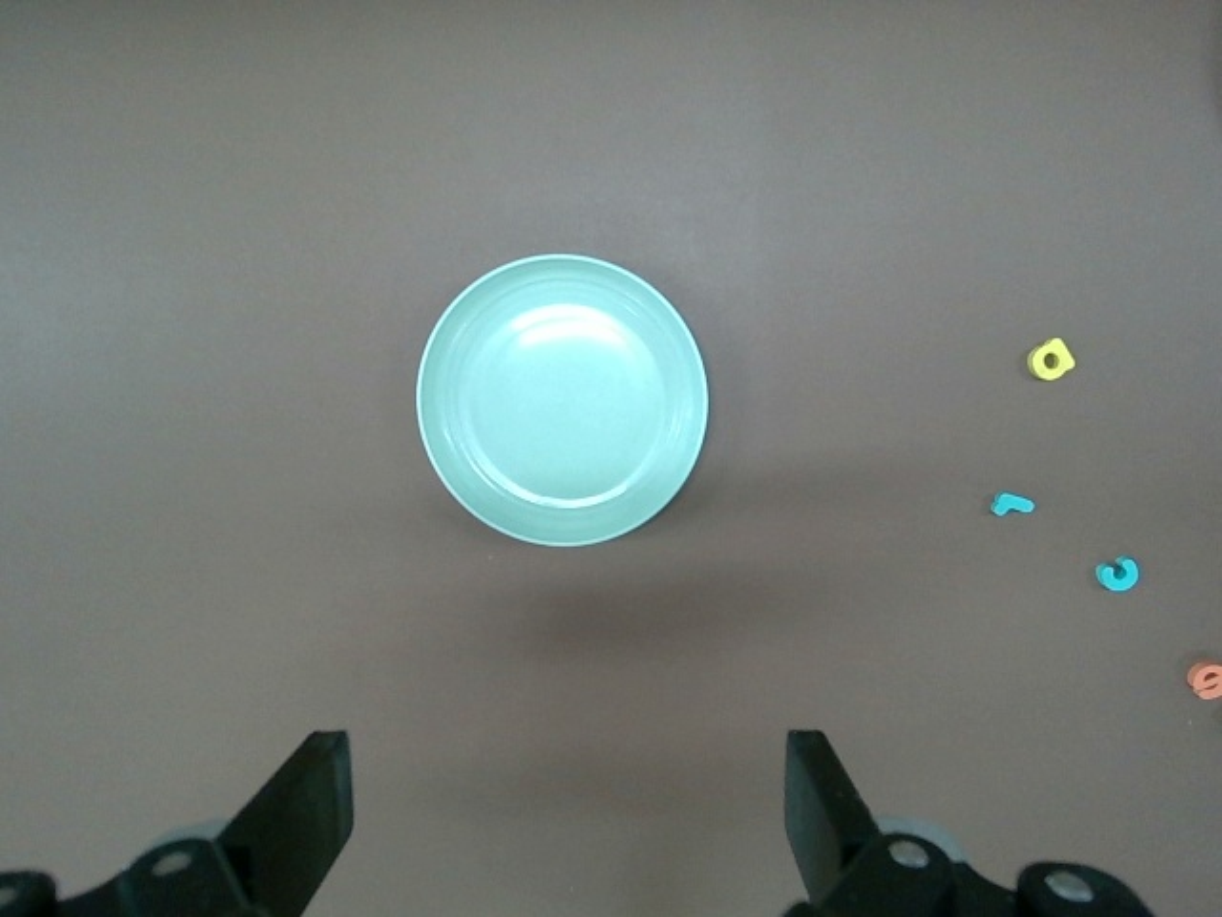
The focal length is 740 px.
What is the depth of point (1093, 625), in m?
0.532
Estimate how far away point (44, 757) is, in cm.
58.6
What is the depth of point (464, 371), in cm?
51.6
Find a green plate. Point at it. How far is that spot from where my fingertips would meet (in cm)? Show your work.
Where the fingertips would meet: pixel (570, 746), depth ≈ 16.4 cm
Green plate: pixel (562, 390), depth ≈ 52.0 cm
Forward = object depth - fingertip depth = 52.0 - 16.4 = 35.6 cm
Right of the fingertips ≈ -2.8 cm
Down from the fingertips ≈ -11.6 cm
Distance = √(forward² + right² + down²) = √(35.6² + (-2.8)² + (-11.6)²) = 37.5 cm
